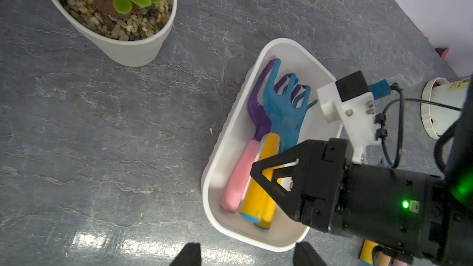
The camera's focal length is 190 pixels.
Input: Which way is the rake seen at column 285, row 106 from the fingertips, left or right, and how far? In m, please.
Output: 0.057 m right
Input: Up or down, and how much, to bring the fingers in line with the rake seen at column 285, row 106 in the wrist camera picture? In m, please.
Output: 0.012 m up
Input: how far away is the rake seen at column 285, row 106 from the camera in this shot
In m, please.
Output: around 0.268 m
